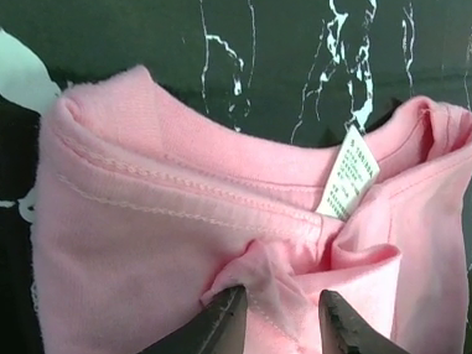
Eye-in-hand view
Suppose the image is cut in two down the middle and only the left piece is saved. Is the part of the light pink t-shirt @ (165, 208) in the saved piece?
=> yes
In normalised coordinates running from -1 at the left edge to +1 at the right edge, is the light pink t-shirt @ (165, 208)'s horizontal coordinate negative or positive?
=> negative
